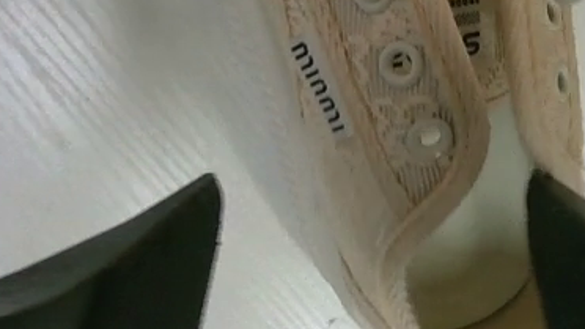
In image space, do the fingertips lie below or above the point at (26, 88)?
The fingertips appear below the point at (26, 88) in the picture.

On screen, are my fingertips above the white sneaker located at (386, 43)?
No.

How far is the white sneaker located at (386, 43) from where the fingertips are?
Close to 1.6 inches.

